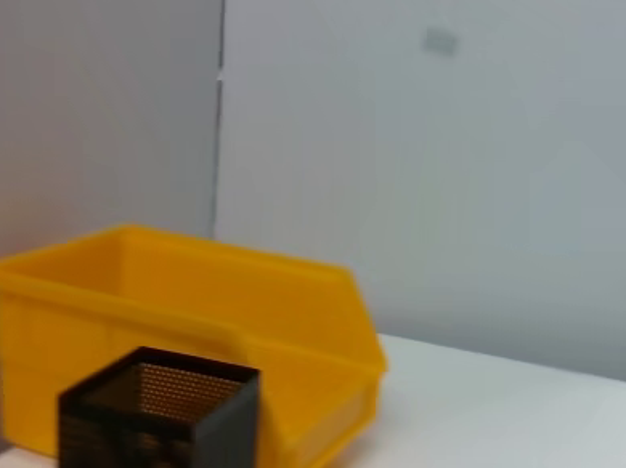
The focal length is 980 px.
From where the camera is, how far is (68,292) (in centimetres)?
56.3

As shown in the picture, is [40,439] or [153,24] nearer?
[40,439]

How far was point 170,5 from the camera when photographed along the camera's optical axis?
77.6 cm

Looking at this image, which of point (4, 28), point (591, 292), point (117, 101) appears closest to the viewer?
point (4, 28)

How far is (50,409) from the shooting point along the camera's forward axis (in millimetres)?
601

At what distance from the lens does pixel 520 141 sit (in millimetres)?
827

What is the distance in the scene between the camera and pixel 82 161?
703mm

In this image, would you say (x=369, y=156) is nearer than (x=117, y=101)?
No

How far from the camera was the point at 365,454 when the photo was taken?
25.40 inches

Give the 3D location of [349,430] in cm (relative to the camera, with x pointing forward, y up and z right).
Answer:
(60.3, -12.1, 2.2)

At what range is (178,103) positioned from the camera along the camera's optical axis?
32.02 inches

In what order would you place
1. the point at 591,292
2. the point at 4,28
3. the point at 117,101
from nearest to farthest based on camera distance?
1. the point at 4,28
2. the point at 117,101
3. the point at 591,292

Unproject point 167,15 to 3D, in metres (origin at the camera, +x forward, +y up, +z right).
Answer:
(0.776, 0.173, -0.114)

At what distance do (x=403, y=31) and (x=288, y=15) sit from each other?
4.01 inches

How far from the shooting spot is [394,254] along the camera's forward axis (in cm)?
88.0

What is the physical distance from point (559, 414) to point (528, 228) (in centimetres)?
18.4

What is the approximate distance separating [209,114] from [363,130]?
137 millimetres

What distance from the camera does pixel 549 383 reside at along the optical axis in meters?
0.778

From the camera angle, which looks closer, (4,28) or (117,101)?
(4,28)

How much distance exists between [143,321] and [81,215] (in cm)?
19.2

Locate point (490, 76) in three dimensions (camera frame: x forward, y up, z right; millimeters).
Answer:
(820, 134, 150)

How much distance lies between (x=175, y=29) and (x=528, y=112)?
0.986 ft

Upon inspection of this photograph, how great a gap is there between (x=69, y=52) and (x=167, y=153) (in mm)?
159
